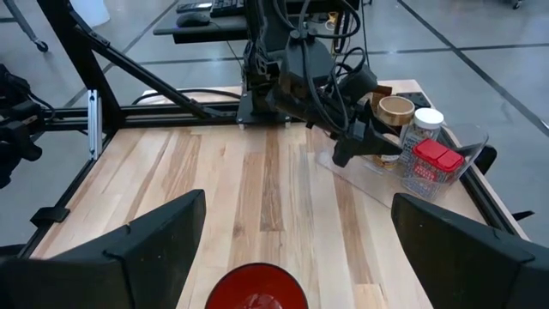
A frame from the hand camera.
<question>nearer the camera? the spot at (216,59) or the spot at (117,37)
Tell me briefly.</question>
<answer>The spot at (216,59) is the nearer one.</answer>
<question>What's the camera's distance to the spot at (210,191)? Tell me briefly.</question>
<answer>Its depth is about 1.7ft.</answer>
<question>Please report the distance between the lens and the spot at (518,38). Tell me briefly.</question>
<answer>The spot at (518,38) sits about 10.0ft away.</answer>
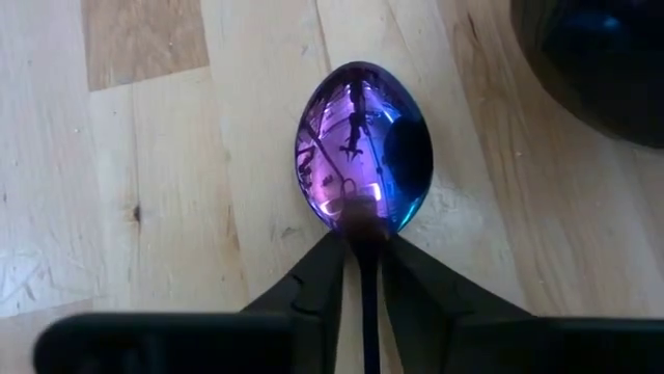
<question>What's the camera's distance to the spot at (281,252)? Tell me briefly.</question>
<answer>Its depth is about 0.4ft.</answer>
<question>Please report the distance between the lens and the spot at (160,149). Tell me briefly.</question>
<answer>The spot at (160,149) sits about 0.4ft away.</answer>
